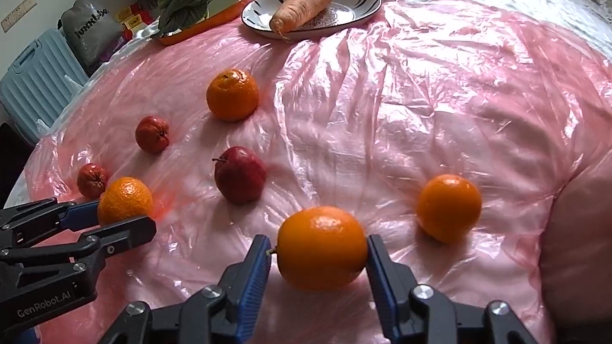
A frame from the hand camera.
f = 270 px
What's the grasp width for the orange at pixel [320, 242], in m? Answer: 0.039 meters
